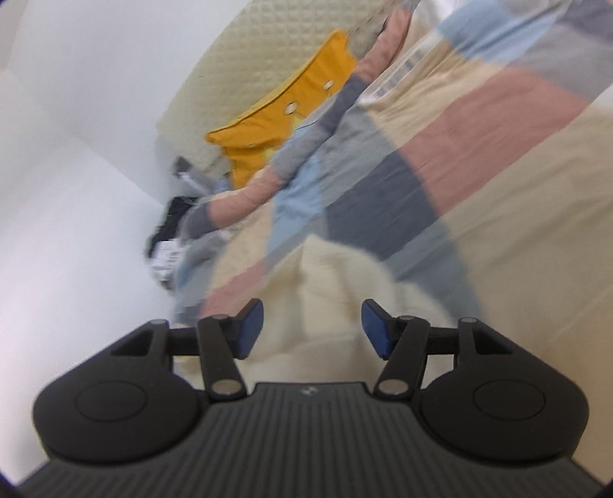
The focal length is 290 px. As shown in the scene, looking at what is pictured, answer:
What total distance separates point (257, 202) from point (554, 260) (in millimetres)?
688

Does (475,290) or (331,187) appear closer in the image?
(475,290)

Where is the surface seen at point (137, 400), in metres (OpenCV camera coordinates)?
(-0.037, 0.035, 0.045)

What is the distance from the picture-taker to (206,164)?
1.27 meters

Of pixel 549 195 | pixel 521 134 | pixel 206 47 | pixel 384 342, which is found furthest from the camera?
pixel 206 47

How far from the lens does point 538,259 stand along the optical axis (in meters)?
0.17

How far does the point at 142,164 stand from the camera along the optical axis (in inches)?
55.88

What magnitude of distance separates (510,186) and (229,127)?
1.03 metres

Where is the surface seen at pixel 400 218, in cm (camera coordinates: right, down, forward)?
(10.9, -2.3, 33.0)

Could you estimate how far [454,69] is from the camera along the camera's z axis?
42.0 centimetres

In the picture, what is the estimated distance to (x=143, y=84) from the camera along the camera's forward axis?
1086mm

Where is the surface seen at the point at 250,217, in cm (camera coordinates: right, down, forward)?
(-16.6, -5.6, 76.7)

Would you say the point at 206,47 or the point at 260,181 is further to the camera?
the point at 206,47

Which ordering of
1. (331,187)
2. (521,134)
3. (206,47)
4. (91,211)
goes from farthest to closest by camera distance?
(91,211)
(206,47)
(331,187)
(521,134)

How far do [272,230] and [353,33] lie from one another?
763mm

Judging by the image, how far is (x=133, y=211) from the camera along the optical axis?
4.744 feet

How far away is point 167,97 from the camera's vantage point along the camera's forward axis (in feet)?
3.74

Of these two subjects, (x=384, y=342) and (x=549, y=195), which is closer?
(x=384, y=342)

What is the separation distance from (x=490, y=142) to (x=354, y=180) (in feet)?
0.80

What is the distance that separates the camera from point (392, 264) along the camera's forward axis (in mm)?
296

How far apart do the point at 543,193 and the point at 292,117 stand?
818 millimetres

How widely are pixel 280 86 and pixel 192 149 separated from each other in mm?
562

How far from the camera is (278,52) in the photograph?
904 mm
